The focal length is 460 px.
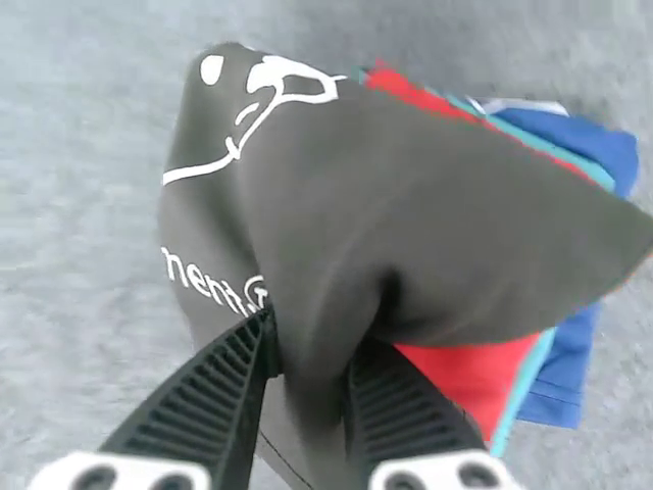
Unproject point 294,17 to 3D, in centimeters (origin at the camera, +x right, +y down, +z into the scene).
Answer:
(-2.6, -13.9, 28.3)

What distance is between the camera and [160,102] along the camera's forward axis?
28.7 cm

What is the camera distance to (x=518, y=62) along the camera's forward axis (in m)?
0.273

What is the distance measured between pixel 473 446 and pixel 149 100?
0.279m

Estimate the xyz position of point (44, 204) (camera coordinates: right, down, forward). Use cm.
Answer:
(-18.5, -2.6, 29.3)

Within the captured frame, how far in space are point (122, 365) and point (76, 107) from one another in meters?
0.165

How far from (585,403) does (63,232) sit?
1.098 ft

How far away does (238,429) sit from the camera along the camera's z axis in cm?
8.8

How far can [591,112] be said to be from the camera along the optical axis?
270mm

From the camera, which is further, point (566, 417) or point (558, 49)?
point (558, 49)

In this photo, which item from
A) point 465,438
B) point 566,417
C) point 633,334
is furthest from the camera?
point 633,334

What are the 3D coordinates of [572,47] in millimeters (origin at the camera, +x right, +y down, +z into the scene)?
(138, -116, 270)

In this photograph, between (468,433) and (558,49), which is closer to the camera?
(468,433)

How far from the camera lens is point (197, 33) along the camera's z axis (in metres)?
0.287

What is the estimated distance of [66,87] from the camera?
29.3 cm

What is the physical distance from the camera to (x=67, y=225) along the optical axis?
0.292 meters

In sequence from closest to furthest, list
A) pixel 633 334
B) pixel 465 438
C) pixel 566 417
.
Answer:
pixel 465 438
pixel 566 417
pixel 633 334

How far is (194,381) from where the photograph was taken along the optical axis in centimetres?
9.7

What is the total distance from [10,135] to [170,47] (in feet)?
0.390

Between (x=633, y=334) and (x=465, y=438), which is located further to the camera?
(x=633, y=334)

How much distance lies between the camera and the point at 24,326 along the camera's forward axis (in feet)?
0.963

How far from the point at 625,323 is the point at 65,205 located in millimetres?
348

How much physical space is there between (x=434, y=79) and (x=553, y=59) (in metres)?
0.070
